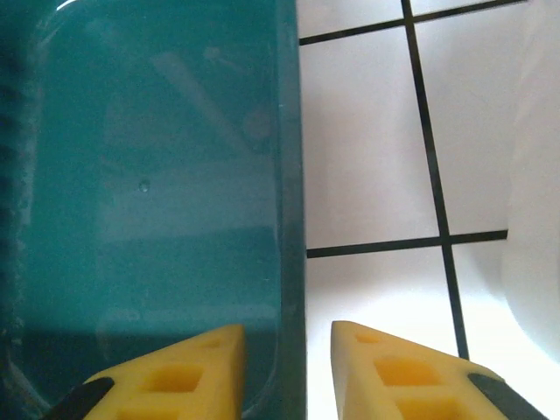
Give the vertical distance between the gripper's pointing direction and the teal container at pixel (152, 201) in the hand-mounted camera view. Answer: 0.5 centimeters up.
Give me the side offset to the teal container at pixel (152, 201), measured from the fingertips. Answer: 6.2 centimeters left.
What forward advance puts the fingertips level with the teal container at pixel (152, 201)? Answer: 8.0 centimeters.
